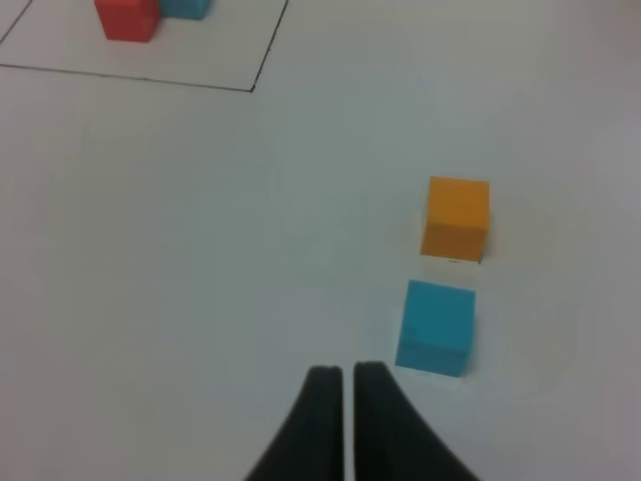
If the red cube at pixel column 130, row 20 were shoved straight toward the orange cube at pixel column 457, row 225, which way would it slide in the camera's view, left or right? right
Suppose the cyan-blue block at pixel column 437, row 331 leans over sideways onto the red cube at pixel column 130, row 20. Which side of the cyan-blue block at pixel column 437, row 331 should be propped, right or left, camera's view? left
Towing the cyan-blue block at pixel column 437, row 331 and the red cube at pixel column 130, row 20 away from the lens together, is the red cube at pixel column 130, row 20 the trailing one? no
With depth measured from the camera, does `depth(the cyan-blue block at pixel column 437, row 331) < depth(the red cube at pixel column 130, row 20)` hold? yes
With the camera turning rightward, would whatever is at the centre of the current view leave the shot later or earlier than the cyan-blue block at pixel column 437, row 331? earlier
